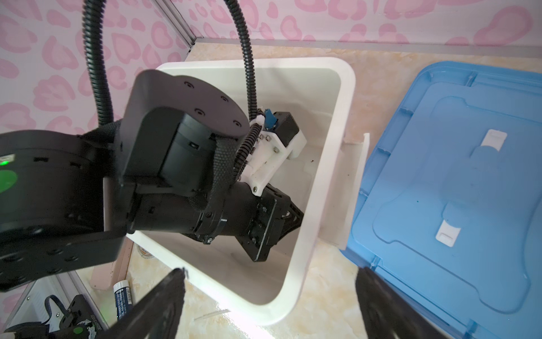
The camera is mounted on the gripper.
How far is the blue lid at column 447, row 232 laterally from where the fingertips are? Reply in plain English. Around 23.2 centimetres right.
